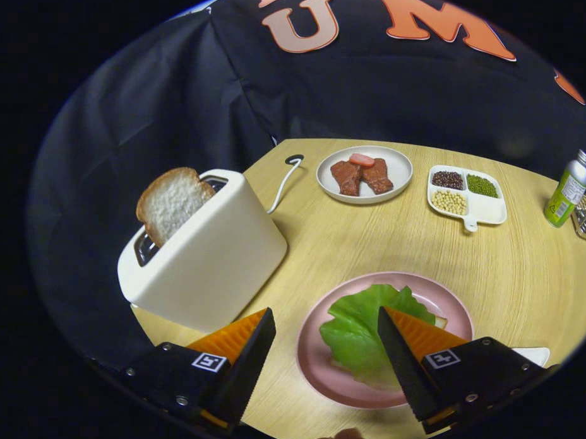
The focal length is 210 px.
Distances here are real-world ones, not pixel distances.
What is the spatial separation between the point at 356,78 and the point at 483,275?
2.284ft

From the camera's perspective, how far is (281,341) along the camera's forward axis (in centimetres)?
23.3

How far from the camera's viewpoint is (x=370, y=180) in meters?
0.382

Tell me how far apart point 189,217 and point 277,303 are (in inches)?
7.16

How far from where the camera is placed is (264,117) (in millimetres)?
859

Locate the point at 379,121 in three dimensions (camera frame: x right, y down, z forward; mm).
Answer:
(278, -389, 585)

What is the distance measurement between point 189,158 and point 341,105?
2.247 feet

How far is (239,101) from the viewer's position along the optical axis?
77.4 centimetres

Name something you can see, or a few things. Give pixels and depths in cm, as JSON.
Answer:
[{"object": "toaster", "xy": [207, 257], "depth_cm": 20.7}, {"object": "pink plate", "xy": [321, 371], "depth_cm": 17.1}]

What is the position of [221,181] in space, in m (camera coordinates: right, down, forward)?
(-0.088, -0.053, 0.242)

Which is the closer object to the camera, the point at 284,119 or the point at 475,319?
the point at 475,319

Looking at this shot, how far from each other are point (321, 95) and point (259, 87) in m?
0.308

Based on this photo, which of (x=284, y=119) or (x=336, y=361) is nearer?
(x=336, y=361)

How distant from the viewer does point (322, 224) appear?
36.4 centimetres

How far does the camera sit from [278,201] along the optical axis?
0.445 meters

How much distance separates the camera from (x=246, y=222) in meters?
0.239

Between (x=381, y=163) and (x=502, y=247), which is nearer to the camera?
(x=502, y=247)

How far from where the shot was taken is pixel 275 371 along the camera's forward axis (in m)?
0.201
